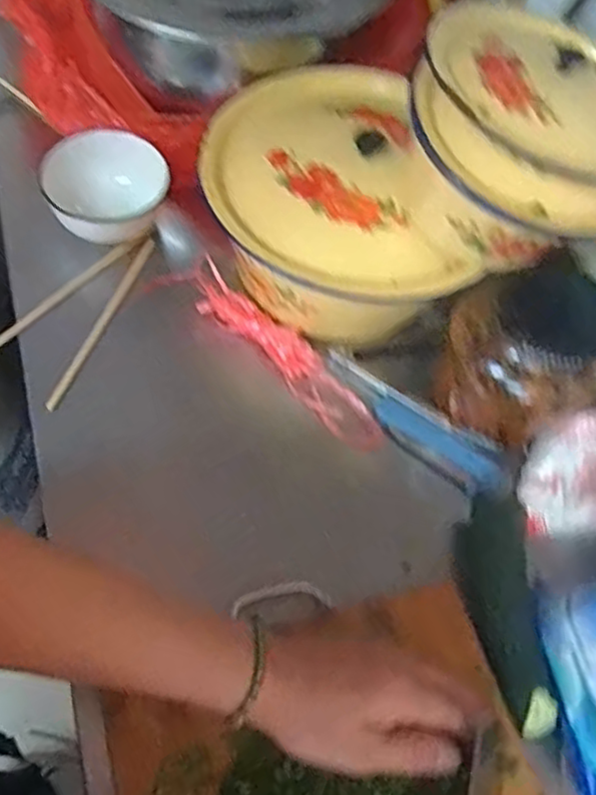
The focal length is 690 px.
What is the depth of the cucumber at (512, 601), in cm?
50.3
